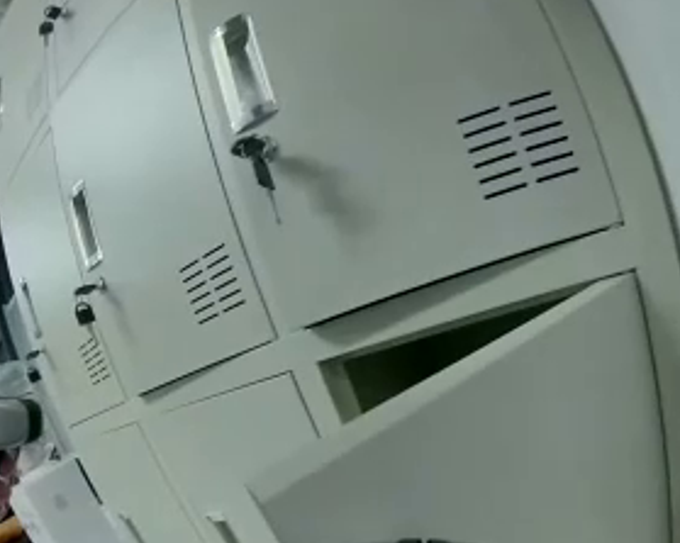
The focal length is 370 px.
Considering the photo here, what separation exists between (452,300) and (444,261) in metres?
0.03

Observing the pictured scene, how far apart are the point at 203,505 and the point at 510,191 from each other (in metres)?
0.51

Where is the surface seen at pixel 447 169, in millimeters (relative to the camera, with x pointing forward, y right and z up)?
(247, 70, 72)

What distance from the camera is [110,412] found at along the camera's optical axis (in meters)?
0.50

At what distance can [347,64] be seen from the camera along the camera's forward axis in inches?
10.71

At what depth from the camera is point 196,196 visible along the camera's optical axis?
1.197 feet

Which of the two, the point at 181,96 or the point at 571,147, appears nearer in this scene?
the point at 571,147

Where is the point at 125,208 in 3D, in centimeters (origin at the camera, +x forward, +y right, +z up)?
(41.3, -24.2, 7.8)

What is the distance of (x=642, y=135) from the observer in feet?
0.63

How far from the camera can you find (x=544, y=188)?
0.22m

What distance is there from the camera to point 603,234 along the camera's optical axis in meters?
0.21

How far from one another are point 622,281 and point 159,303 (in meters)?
0.43

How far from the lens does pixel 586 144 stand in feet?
0.69

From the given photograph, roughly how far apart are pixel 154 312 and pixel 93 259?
0.412 feet

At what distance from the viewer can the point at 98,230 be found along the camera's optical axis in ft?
1.44

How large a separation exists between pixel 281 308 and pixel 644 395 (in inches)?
11.09

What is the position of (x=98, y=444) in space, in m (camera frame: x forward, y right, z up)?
(0.537, -0.415, -0.260)

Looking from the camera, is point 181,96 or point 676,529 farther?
point 181,96

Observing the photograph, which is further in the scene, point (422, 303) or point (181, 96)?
point (181, 96)

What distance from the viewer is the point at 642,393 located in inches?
7.21

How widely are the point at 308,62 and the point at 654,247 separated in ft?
0.93
